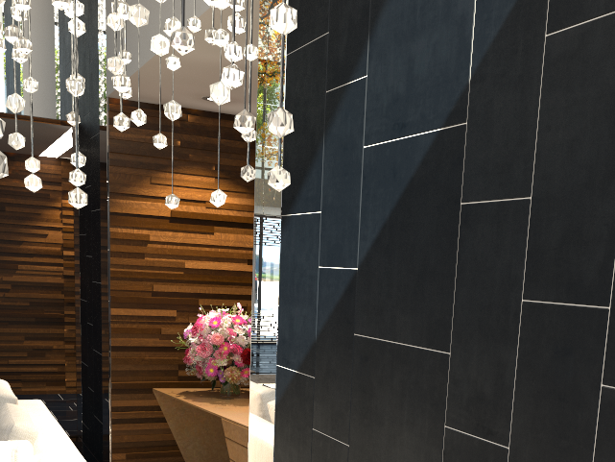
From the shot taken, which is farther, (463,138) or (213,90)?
(463,138)

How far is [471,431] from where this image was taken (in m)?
1.96

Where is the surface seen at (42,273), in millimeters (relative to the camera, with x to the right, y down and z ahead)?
(-3156, 533, 10369)

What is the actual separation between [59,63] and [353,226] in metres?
5.68

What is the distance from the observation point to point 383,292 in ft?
7.98

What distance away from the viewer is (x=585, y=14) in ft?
5.73

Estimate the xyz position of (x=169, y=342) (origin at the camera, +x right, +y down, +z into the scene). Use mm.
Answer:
(-1080, 859, 6551)

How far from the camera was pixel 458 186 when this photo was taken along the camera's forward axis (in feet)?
6.94

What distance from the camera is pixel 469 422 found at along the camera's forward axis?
197 cm

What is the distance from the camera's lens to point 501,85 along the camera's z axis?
78.2 inches

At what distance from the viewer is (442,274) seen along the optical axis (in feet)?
7.04

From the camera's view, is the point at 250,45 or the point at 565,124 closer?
the point at 565,124

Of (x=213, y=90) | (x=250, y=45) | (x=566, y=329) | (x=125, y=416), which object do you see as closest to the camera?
(x=566, y=329)

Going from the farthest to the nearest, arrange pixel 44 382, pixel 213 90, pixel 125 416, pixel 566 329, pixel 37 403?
pixel 44 382 > pixel 125 416 > pixel 37 403 > pixel 213 90 > pixel 566 329

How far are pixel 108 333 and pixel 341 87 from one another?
4.14 m

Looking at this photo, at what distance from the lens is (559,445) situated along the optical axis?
166 centimetres

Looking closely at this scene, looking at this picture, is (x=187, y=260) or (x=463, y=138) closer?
(x=463, y=138)

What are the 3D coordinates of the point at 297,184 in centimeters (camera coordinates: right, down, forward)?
(-3, -15, 308)

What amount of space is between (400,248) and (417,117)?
34 centimetres

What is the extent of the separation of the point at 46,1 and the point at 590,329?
6931 millimetres

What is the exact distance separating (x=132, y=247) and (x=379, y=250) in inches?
168

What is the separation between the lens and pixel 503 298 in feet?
6.22

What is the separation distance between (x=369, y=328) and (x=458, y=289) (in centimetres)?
49
